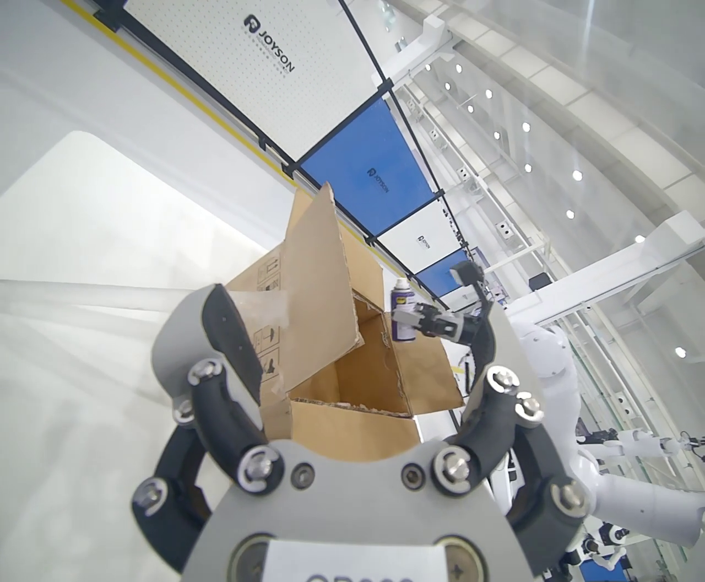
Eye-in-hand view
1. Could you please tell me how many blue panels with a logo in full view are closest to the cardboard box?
One blue panel
2. Distance between point (609, 549) and the can located at (403, 334) please
[feet] Round it. Use a full sentence.
The segment joining point (609, 549) and the can located at (403, 334) has a length of 18 ft.
3. Give me the depth of point (609, 549). [feet] Round it. Use a full sentence.
Seen from the camera, point (609, 549) lies at a depth of 10 ft.
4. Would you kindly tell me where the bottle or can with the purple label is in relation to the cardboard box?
It is held by another gripper right next to the open cardboard box, by its flaps.
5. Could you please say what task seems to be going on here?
A robot seems to be packing an item into a box or unpacking it.
